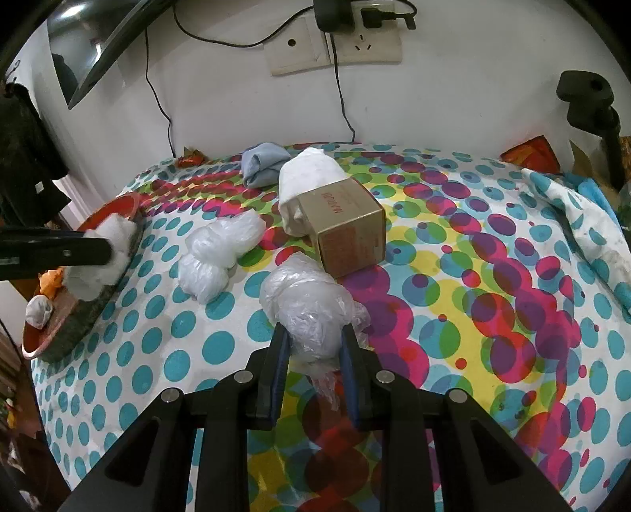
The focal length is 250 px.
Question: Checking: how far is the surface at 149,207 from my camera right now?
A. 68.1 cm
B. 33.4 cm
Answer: B. 33.4 cm

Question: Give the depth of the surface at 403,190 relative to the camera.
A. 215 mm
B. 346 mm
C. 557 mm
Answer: A. 215 mm

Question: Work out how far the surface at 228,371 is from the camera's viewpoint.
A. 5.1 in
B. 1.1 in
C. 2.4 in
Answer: A. 5.1 in

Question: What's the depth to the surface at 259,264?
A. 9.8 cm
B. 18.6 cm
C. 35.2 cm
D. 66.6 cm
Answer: B. 18.6 cm

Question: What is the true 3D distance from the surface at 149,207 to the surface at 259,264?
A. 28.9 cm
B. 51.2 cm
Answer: A. 28.9 cm

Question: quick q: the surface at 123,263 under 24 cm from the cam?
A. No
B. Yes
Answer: B. Yes

